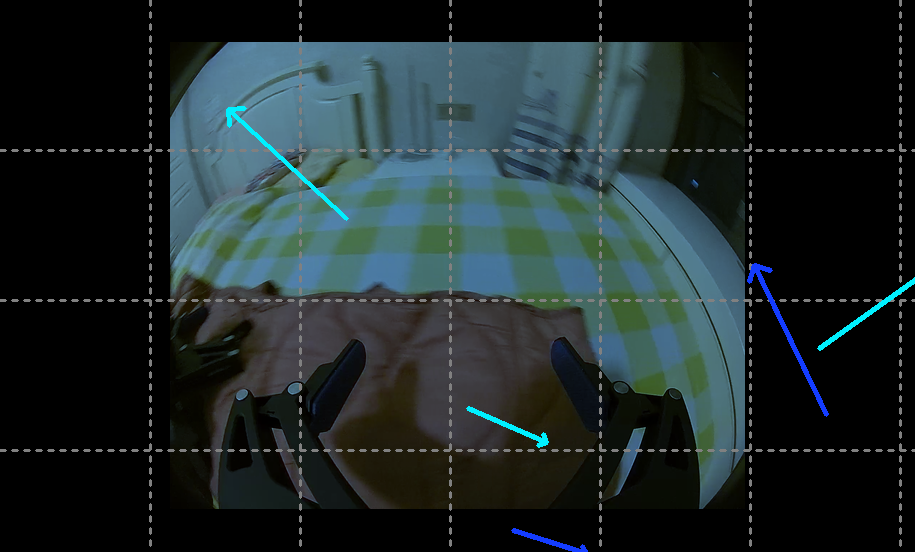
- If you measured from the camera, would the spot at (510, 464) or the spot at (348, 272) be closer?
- Of the two, the spot at (510, 464) and the spot at (348, 272), the one nearest the camera is the spot at (510, 464).
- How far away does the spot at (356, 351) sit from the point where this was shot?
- The depth of the spot at (356, 351) is 3.7in.
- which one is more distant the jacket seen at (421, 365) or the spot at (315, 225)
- Of the jacket seen at (421, 365) and the spot at (315, 225), the one farther from the camera is the spot at (315, 225).
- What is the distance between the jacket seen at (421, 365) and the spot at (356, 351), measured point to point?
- Straight-line distance, the jacket seen at (421, 365) to the spot at (356, 351): 2.3in.
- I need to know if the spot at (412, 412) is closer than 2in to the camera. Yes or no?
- no
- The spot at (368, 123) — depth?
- Along the camera's viewing axis, the spot at (368, 123) is 28.7in out.
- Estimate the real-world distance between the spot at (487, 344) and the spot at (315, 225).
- The real-world distance between the spot at (487, 344) and the spot at (315, 225) is approximately 12.1in.
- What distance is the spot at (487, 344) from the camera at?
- From where the picture was taken, the spot at (487, 344) is about 6.0in away.
